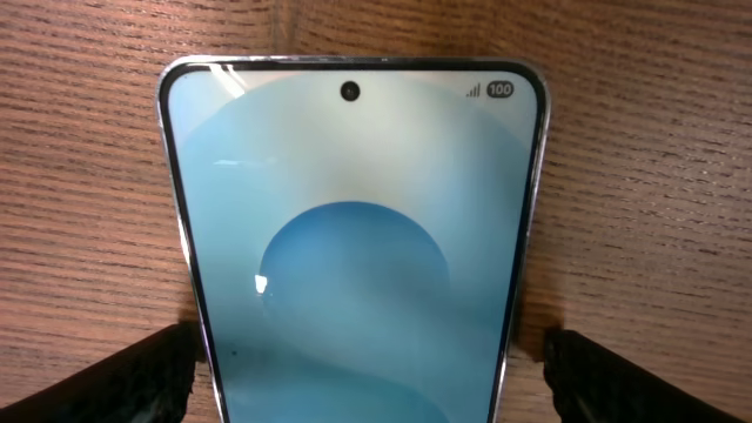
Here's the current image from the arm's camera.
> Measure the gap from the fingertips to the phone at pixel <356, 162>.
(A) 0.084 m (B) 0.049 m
B
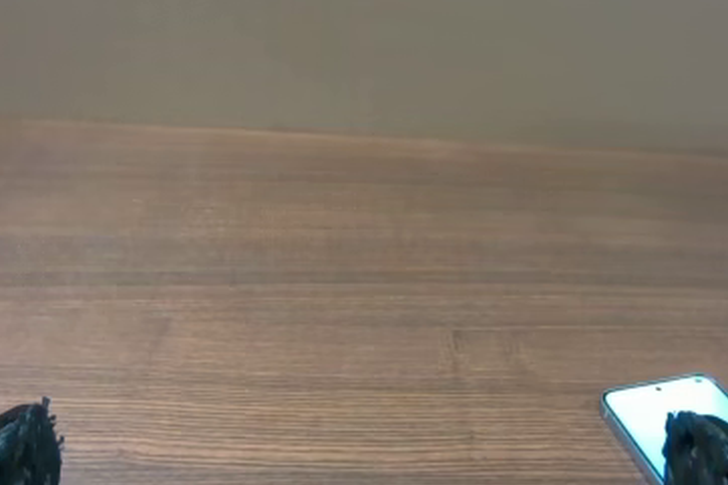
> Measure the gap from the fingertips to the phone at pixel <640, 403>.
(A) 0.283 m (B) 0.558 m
A
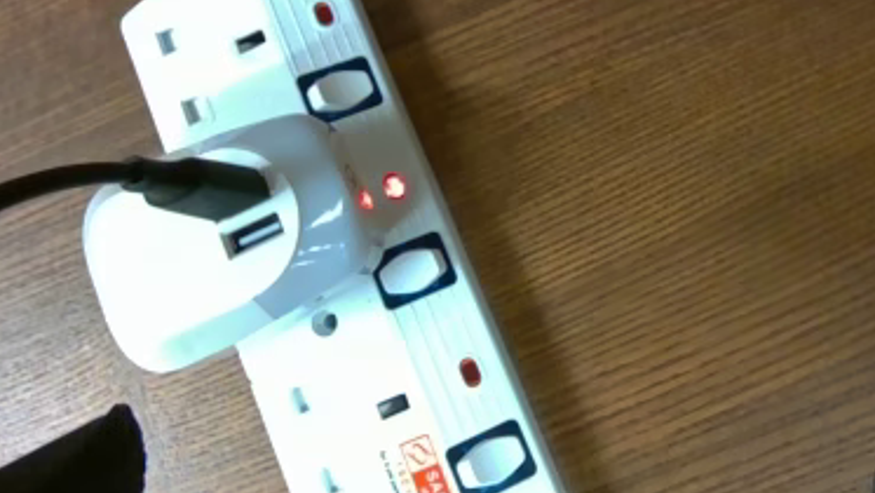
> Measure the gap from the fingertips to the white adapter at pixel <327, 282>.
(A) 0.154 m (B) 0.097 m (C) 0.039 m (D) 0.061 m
B
